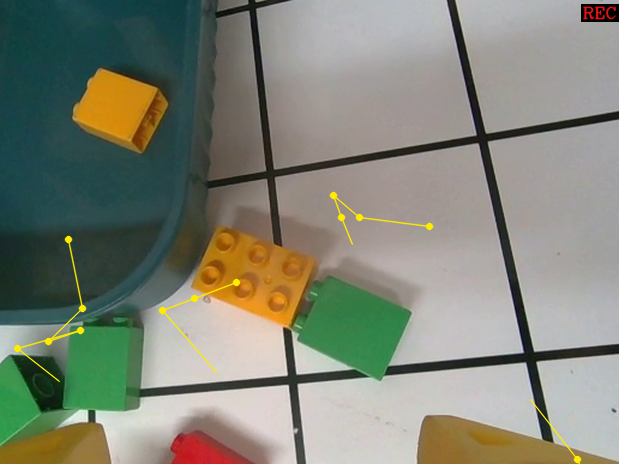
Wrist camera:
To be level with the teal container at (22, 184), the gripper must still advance 188 mm.
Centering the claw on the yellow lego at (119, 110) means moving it 70 mm to the left and 38 mm up.
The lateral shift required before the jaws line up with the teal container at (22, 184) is 130 mm to the left.
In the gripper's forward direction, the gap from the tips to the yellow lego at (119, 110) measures 184 mm.
